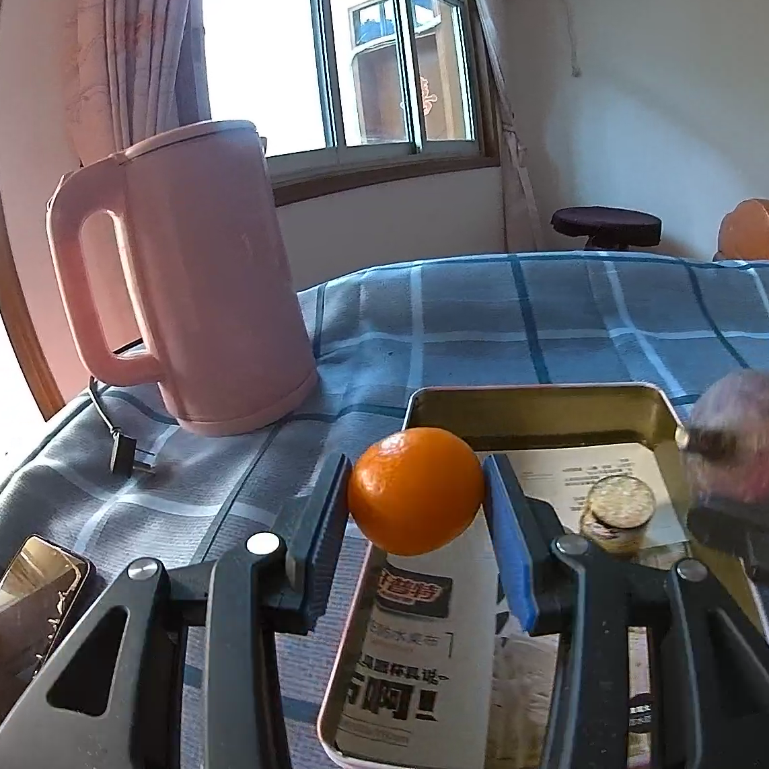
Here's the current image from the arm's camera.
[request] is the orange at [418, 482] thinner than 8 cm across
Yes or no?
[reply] yes
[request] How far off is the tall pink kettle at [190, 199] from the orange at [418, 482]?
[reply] 23.8 cm
